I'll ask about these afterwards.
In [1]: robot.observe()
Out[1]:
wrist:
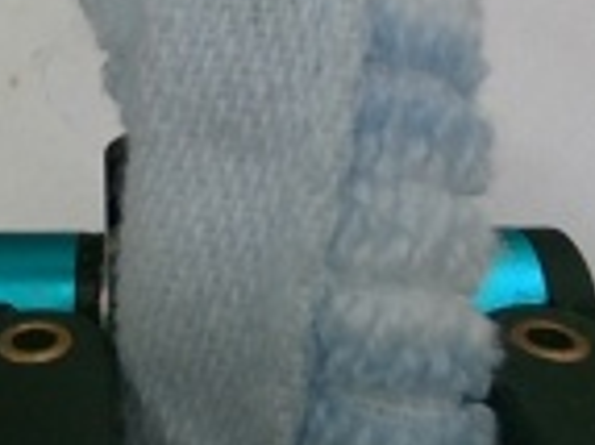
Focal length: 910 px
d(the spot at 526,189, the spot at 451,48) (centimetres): 16.3
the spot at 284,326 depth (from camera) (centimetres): 6.9
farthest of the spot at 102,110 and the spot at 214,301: spot at 102,110
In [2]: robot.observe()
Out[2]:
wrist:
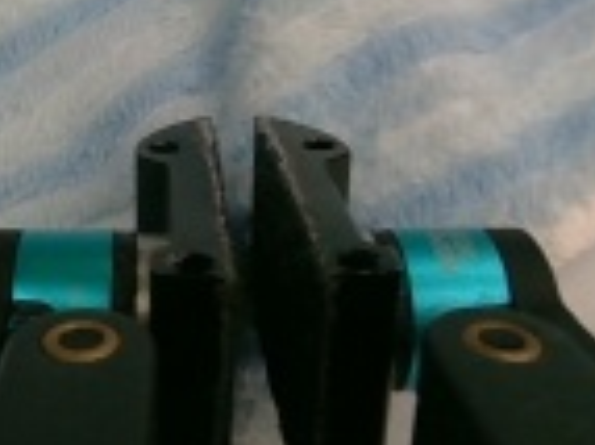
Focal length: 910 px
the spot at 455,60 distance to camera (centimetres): 13.0
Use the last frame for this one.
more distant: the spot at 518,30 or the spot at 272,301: spot at 518,30
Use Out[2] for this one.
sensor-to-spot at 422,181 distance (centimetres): 11.2
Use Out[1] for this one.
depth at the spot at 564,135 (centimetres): 23.8
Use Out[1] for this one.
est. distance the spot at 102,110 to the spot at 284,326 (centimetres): 22.5
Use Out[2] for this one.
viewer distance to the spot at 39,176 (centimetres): 9.8
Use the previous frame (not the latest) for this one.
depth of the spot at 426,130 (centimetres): 7.2
